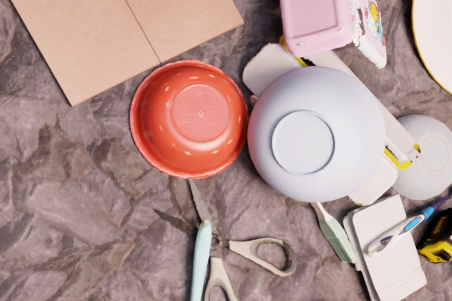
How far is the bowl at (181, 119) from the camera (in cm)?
77.0
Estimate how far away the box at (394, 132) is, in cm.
83.1
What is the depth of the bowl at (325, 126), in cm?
75.8
